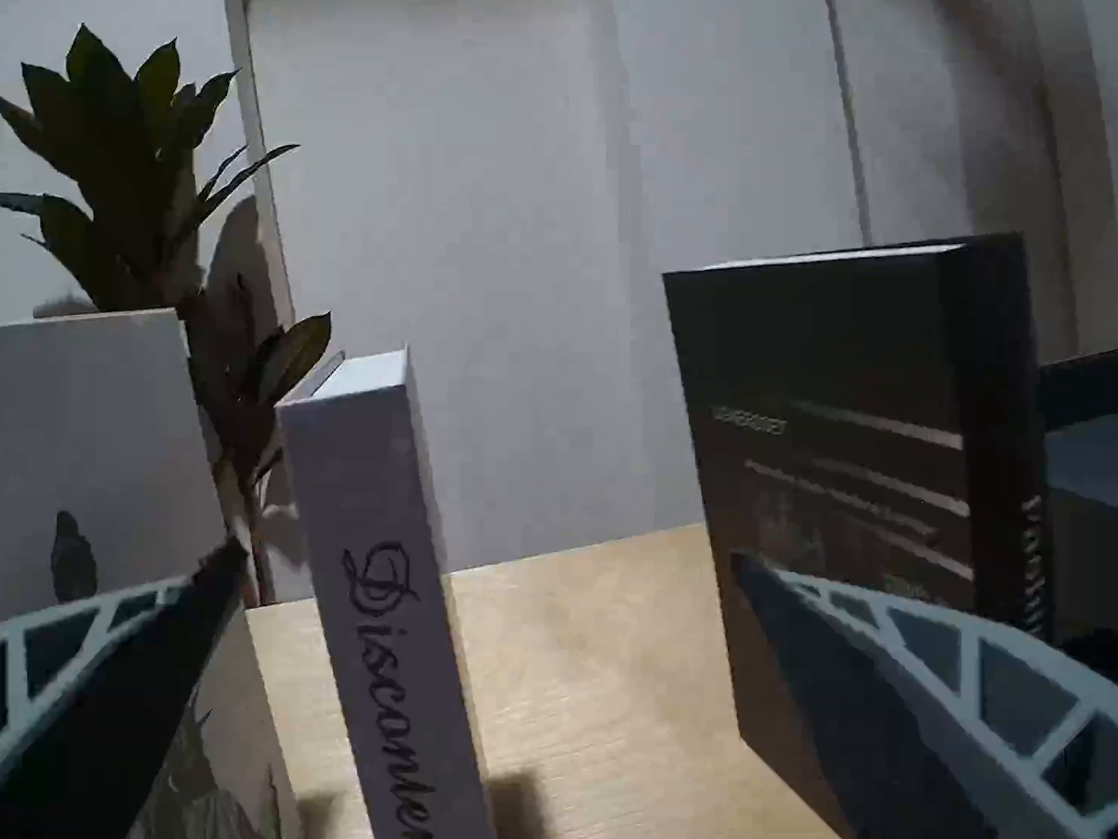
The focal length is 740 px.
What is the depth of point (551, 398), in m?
1.76
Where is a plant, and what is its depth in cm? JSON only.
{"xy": [117, 132], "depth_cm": 114.7}
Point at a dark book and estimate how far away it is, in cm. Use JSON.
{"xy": [856, 384], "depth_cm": 23.1}
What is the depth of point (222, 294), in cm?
146.1
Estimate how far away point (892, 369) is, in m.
0.21
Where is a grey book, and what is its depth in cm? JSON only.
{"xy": [354, 448], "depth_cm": 16.8}
